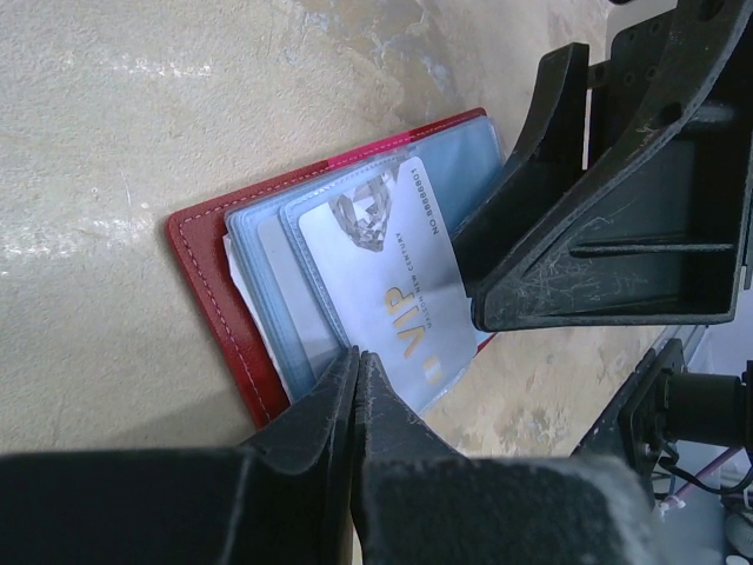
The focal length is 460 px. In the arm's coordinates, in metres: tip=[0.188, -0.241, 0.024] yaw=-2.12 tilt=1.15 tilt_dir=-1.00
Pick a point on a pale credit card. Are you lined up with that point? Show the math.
Pale credit card: pixel (378, 240)
Spot straight below the gripper: (329, 360)
Gap right in the picture ≈ 0.004 m
Gap up in the picture ≈ 0.040 m
Picture right, in the arm's axes = (cos(yaw), sin(yaw)) = (cos(-2.12), sin(-2.12)) = (-0.522, -0.853)
Picture up, in the arm's axes = (-sin(yaw), cos(yaw)) = (0.853, -0.522)
Move = gap right × picture right + gap up × picture up = 0.004 × (-0.522, -0.853) + 0.040 × (0.853, -0.522) = (0.032, -0.024) m
New position = tip + move = (0.188, -0.241) + (0.032, -0.024) = (0.220, -0.265) m
Length of the move = √(0.032² + (-0.024)²) = 0.040 m
Lined up (within 0.02 m)? 0.040 ≥ 0.02, so no
